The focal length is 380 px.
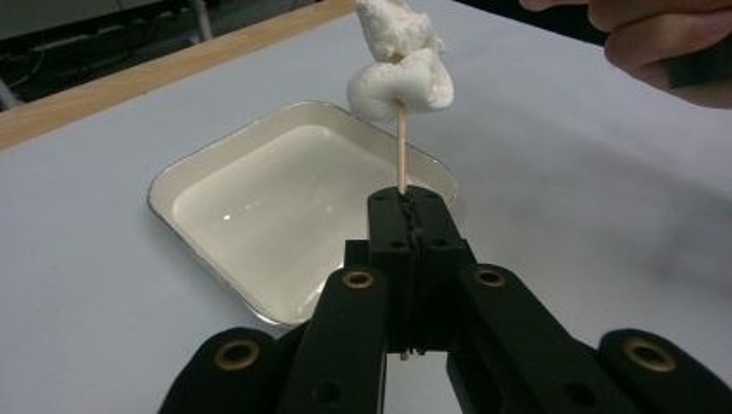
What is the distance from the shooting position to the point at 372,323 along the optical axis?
0.061 m

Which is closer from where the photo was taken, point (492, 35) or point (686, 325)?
point (686, 325)

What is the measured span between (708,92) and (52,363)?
319mm

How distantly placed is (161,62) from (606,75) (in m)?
0.474

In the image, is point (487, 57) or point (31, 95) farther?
point (31, 95)

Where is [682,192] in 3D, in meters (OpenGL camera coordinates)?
(0.227, 0.011, -0.267)

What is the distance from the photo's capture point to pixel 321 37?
0.418 m

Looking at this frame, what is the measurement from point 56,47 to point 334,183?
1972mm

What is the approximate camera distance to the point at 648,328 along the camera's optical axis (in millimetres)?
195

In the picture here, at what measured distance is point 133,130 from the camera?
0.294 m

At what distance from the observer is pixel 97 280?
0.203 meters

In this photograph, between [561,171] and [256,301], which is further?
[561,171]

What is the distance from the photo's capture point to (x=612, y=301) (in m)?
0.206

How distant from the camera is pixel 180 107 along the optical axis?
0.316 m

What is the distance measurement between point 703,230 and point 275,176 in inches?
11.27

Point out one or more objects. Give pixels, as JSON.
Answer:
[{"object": "thin wooden skewer", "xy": [399, 147]}]

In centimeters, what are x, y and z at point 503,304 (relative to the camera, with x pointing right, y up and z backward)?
(2.4, -1.7, -6.6)

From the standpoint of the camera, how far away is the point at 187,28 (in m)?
1.788
